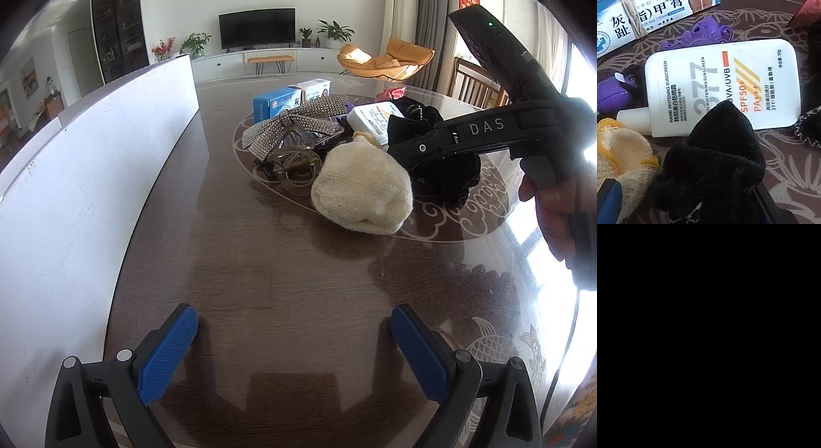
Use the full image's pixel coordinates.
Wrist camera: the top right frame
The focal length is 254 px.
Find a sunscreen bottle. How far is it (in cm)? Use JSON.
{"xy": [719, 89], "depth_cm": 13.7}
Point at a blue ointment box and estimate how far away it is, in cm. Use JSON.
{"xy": [637, 14], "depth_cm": 18.4}
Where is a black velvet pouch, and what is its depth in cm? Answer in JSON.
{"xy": [707, 204], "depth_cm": 9.6}
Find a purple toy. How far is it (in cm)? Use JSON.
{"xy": [612, 94], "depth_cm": 15.6}
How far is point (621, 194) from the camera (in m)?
0.110
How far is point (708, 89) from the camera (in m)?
0.138
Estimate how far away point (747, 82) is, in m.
0.135
